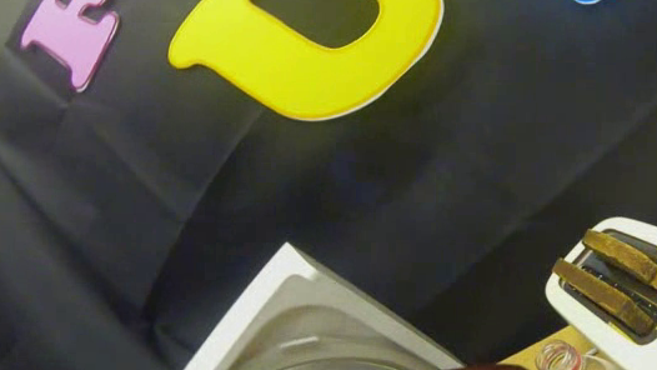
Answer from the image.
The surface at (322, 186) is how far from the camera, in m? -> Roughly 0.521 m from the viewpoint.
please estimate depth for the surface at (399, 114)
(in m) -> About 0.473 m.
What's the camera's distance to the surface at (655, 241), in m? -> 0.261 m.
Which is at less depth: the surface at (206, 216) or the surface at (653, 58)? -> The surface at (653, 58) is closer.
need distance the surface at (206, 216) to the surface at (324, 170)
(in m) -> Close to 0.196 m.
Estimate the true distance between the surface at (653, 58) and the surface at (322, 186). (in m) -> About 0.471 m apart.
How much distance separates the camera from the surface at (284, 41), in m? -> Looks like 0.475 m.
Tell me the distance from the camera to the surface at (324, 170). (in m) -> The depth is 0.515 m.
